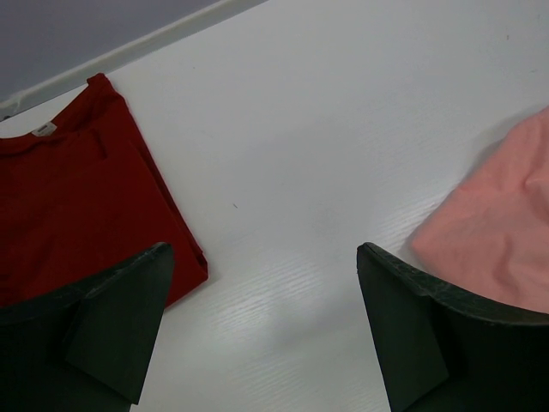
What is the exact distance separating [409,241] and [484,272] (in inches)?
2.75

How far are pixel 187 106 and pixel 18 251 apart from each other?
0.792 feet

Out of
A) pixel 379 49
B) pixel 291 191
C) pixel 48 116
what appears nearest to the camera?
pixel 291 191

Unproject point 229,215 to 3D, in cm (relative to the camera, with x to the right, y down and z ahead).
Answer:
(-5.2, 0.5, 36.7)

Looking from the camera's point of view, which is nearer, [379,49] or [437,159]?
[437,159]

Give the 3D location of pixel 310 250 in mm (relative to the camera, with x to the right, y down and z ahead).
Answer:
(34, 40, 345)

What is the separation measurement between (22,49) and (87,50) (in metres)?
0.070

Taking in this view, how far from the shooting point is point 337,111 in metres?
0.384

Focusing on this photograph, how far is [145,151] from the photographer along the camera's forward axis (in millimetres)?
394

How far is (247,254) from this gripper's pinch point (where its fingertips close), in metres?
0.207

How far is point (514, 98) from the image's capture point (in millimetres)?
362

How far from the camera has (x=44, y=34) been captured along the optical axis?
405 mm

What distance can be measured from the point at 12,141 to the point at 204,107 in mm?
237

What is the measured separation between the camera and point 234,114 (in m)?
0.400

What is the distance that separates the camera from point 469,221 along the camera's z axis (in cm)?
31.0

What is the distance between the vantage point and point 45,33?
0.405 m

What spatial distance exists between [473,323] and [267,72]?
40.0 cm

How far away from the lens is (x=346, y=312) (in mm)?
324

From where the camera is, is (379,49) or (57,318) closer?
(57,318)

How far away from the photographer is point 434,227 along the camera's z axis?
1.033 feet

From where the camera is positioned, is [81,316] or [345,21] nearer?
[81,316]

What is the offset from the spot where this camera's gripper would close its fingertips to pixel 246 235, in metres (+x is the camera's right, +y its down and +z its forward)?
(-0.026, 0.010, 0.209)

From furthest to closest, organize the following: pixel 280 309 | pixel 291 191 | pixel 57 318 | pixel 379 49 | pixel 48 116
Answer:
pixel 48 116 > pixel 379 49 > pixel 291 191 > pixel 280 309 > pixel 57 318

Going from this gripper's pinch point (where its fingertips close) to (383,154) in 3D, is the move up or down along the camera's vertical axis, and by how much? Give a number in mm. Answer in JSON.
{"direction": "up", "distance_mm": 77}

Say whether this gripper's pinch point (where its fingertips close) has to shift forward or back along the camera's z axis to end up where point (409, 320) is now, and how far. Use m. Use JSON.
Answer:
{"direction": "back", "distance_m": 0.062}

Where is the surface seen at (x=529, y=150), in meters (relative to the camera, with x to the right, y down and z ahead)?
(0.242, -0.058, 0.317)

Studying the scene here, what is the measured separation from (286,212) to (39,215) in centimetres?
26.0
